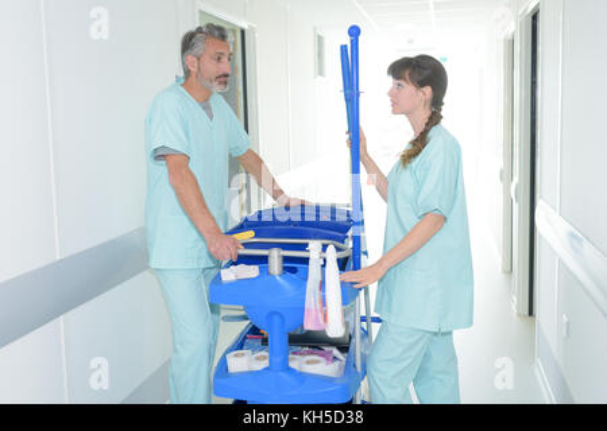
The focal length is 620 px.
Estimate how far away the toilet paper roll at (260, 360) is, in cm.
207.0
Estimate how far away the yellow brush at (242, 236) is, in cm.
211.0
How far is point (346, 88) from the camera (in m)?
2.031
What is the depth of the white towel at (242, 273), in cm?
192.4
